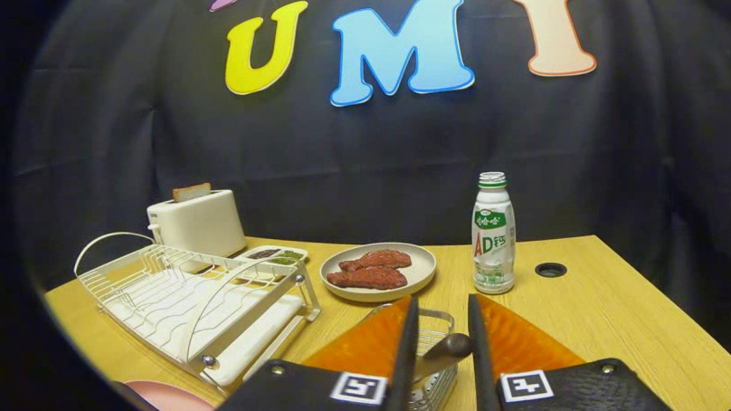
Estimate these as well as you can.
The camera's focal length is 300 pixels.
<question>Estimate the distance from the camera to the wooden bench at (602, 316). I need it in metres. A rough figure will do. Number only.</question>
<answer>0.25</answer>
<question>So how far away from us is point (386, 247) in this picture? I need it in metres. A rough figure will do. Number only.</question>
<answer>0.59</answer>
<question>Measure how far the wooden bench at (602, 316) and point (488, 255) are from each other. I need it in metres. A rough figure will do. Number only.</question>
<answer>0.18</answer>
